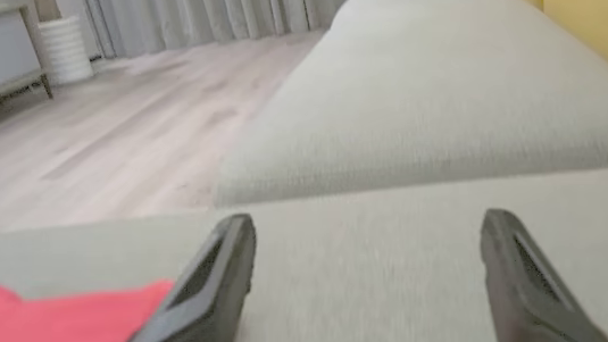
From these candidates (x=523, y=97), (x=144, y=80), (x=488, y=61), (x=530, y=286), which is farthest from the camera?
(x=144, y=80)

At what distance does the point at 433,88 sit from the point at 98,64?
12.055 ft

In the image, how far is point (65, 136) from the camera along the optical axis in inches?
92.35

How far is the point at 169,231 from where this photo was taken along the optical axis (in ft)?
1.486

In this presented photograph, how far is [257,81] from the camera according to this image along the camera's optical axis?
2.623m

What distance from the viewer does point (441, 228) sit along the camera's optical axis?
1.193 ft

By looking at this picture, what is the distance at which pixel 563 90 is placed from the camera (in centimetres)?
64.8

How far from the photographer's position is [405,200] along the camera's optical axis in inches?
16.79

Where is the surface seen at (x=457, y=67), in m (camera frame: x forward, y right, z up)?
(0.795, 0.221, 0.149)

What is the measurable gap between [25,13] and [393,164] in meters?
2.968

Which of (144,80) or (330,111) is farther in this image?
(144,80)

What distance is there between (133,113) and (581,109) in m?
2.178

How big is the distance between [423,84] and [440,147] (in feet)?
0.566

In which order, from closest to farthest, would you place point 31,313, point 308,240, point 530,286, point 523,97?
point 530,286, point 31,313, point 308,240, point 523,97

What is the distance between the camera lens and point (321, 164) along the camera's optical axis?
63.0 cm

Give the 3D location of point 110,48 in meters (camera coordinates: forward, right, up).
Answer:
(4.148, -1.363, 0.870)

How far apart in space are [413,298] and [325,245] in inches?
3.50

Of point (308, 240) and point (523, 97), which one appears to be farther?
point (523, 97)

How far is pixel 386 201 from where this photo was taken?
0.435m

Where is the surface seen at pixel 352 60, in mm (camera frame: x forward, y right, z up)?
(954, 84, 187)

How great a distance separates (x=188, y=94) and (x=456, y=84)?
6.666 feet

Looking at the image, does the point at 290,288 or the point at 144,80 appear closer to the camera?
the point at 290,288

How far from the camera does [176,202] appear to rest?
148.0 cm
